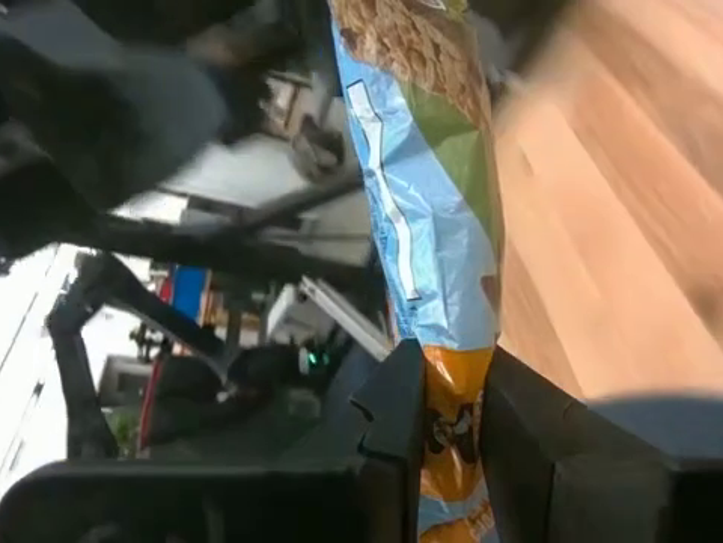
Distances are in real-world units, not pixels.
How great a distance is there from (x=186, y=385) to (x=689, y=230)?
175.6 centimetres

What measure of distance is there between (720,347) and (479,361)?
198 millimetres

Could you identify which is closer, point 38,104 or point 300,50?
point 38,104

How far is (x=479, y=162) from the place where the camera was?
0.299 ft

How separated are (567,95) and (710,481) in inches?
15.15

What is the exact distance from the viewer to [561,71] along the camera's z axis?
374 mm

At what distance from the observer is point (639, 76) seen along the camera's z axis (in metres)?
0.296

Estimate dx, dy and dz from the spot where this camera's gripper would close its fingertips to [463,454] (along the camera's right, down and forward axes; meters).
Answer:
(0.000, 0.014, -0.019)

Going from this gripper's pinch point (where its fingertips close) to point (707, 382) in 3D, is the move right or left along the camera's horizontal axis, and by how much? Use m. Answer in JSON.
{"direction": "right", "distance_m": 0.147}

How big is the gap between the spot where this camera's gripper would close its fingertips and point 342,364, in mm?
699

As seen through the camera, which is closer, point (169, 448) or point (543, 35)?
point (543, 35)

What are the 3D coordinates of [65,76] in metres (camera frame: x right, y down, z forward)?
(-0.081, -0.054, 0.140)

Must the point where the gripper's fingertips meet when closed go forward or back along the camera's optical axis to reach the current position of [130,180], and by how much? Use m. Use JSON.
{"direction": "forward", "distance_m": 0.050}

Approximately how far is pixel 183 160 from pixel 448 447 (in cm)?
11.6

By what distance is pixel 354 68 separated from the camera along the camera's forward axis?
0.093 meters

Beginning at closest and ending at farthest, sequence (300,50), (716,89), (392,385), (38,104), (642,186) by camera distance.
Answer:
1. (392,385)
2. (38,104)
3. (300,50)
4. (716,89)
5. (642,186)

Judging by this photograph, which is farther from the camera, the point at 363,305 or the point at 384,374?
the point at 363,305

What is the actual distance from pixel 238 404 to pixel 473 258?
5.915 ft

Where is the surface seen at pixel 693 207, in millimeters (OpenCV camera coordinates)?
(175, -34, 245)

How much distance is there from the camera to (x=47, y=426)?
13.444 ft

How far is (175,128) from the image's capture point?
0.148 metres

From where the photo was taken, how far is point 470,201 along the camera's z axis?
0.293ft

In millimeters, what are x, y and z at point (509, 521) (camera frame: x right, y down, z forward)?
(23, 39, 74)

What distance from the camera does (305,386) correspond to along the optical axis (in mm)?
805

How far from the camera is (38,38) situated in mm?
138

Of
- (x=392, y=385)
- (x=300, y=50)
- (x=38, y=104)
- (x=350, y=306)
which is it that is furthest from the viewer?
(x=350, y=306)
